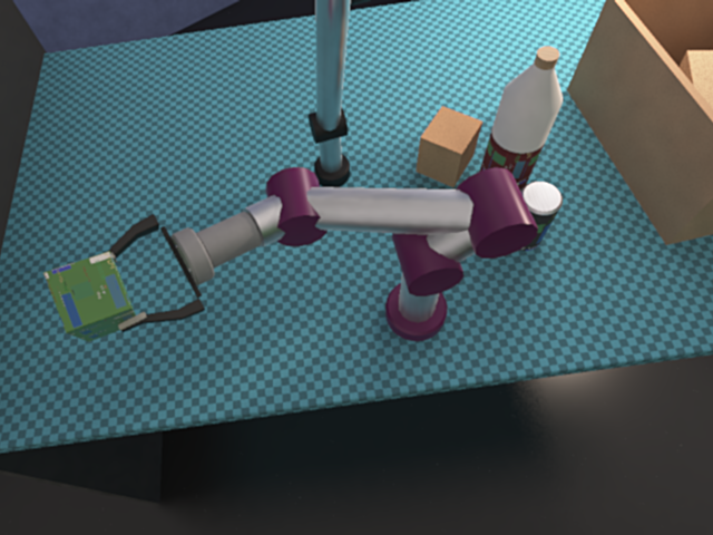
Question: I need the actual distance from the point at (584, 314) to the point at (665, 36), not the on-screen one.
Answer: 601 mm

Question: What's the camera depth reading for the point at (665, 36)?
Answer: 1044 mm

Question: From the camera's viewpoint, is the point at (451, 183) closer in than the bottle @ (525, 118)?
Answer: No

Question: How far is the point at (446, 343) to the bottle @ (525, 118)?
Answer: 371 mm

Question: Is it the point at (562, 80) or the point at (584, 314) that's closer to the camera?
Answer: The point at (584, 314)

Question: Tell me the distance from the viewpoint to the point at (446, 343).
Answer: 858 mm

